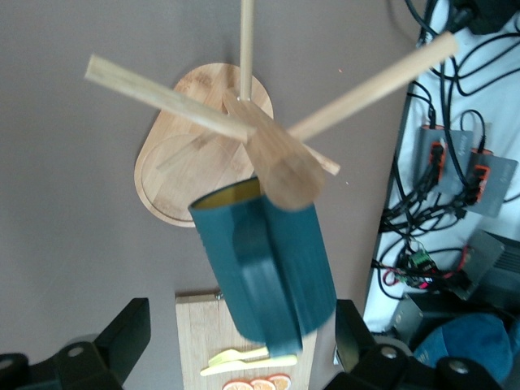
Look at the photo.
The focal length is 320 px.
The separation between the fingertips and the cup measures 4.1 centimeters.
